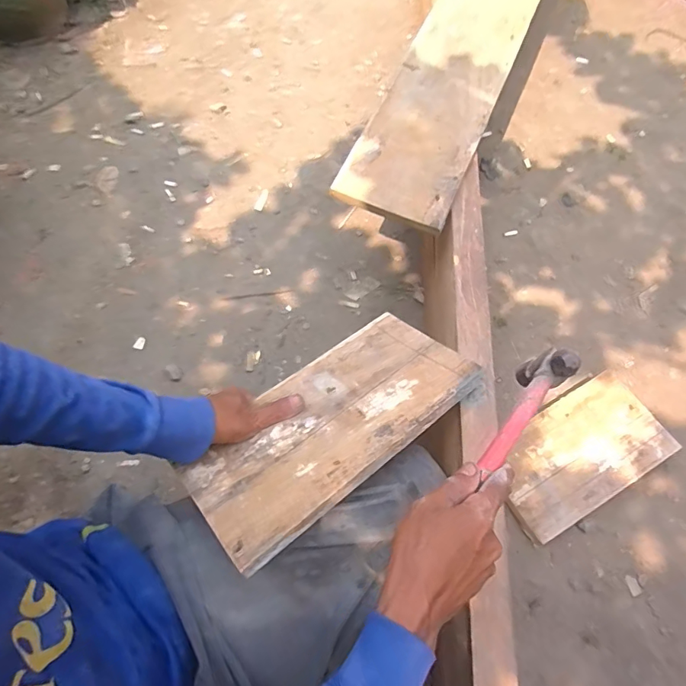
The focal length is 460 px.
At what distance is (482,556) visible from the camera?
38.2cm

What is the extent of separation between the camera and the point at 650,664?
0.693 metres

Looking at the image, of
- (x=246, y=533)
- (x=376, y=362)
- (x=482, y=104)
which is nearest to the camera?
(x=246, y=533)

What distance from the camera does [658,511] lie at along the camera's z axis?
0.741m

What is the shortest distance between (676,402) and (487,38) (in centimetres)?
70.5

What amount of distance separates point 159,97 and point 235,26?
0.298 meters

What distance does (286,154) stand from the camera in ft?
3.497

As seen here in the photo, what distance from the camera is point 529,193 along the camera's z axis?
0.994 m

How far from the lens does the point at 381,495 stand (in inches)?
20.54

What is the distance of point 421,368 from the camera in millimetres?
574

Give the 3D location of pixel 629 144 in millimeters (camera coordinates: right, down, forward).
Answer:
(639, -442, 1029)

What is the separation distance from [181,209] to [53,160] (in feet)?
1.148

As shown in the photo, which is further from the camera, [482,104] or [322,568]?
[482,104]

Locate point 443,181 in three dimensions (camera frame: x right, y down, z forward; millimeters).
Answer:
(148, -237, 677)

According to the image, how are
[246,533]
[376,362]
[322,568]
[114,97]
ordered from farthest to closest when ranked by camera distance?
1. [114,97]
2. [376,362]
3. [322,568]
4. [246,533]

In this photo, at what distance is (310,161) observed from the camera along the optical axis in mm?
1058

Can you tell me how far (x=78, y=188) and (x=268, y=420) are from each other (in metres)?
0.831

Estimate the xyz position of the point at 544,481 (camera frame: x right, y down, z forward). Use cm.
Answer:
(33.5, 23.0, 76.7)

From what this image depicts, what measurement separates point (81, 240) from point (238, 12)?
0.754 m

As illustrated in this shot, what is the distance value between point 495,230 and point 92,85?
102.1cm

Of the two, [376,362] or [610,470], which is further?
[610,470]

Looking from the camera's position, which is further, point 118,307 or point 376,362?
point 118,307

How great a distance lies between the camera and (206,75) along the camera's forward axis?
3.766 feet
